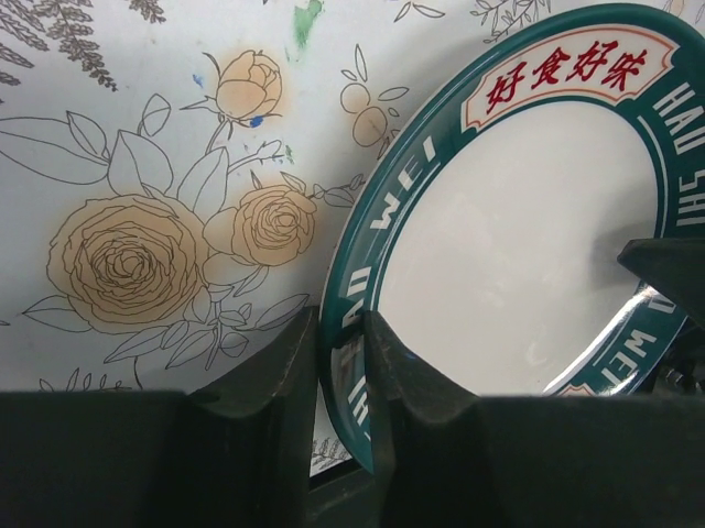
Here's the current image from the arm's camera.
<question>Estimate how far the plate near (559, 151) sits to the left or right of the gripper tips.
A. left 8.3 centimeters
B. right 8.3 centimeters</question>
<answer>B</answer>
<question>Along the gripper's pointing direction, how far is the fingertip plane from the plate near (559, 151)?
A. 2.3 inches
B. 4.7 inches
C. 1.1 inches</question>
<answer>A</answer>
